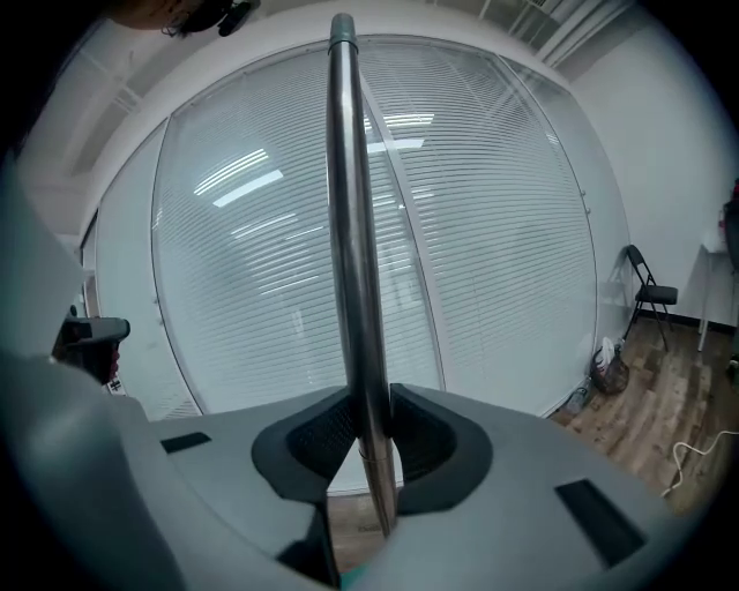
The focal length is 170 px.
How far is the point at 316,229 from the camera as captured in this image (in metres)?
0.49

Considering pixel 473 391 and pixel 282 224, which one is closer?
pixel 282 224

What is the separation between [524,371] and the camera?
0.58 meters

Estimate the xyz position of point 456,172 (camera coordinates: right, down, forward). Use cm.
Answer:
(28.1, -42.2, 47.6)

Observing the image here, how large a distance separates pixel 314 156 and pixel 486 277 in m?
0.69

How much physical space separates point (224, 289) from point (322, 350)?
403 millimetres

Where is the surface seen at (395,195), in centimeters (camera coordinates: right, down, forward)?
(6.9, -31.2, 48.1)

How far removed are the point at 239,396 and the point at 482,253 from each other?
3.409 feet

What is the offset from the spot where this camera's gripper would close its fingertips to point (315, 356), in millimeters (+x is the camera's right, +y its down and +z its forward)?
(-176, 132, 424)

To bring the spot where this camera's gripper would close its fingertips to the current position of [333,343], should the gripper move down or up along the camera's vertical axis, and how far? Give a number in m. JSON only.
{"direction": "down", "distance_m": 0.087}

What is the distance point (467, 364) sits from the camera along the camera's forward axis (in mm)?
552

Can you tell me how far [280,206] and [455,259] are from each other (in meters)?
0.57

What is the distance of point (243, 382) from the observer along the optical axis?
53.3cm

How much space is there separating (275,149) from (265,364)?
747 millimetres

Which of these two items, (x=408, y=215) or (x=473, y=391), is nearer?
(x=408, y=215)

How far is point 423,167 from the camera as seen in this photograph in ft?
1.55

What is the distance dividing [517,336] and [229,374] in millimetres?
1125

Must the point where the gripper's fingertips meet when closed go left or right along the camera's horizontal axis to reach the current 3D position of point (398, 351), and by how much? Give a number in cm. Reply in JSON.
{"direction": "right", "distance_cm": 9.1}

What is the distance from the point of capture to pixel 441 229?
0.50 meters

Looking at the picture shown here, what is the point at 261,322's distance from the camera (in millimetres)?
511

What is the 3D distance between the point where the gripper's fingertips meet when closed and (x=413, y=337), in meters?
0.46

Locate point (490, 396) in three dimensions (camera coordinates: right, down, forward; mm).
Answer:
(481, 402, 581)

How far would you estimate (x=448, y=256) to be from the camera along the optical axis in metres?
0.51

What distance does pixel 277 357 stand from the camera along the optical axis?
0.53 meters

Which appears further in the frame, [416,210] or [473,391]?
[473,391]
